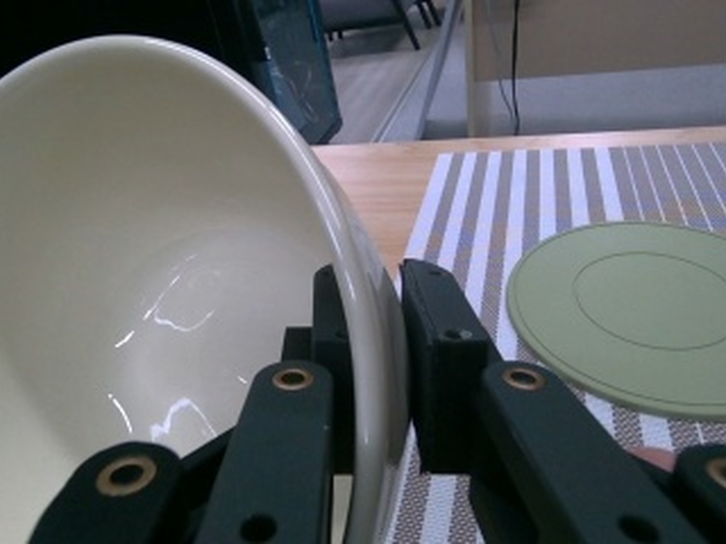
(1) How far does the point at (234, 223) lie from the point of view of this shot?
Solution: 168 mm
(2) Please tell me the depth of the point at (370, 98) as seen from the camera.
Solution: 2521 mm
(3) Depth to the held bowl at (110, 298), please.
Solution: 176 mm
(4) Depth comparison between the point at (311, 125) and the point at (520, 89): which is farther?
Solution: The point at (311, 125)
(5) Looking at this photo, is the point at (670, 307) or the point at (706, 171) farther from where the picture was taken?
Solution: The point at (706, 171)
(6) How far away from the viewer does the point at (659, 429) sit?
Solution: 233 mm
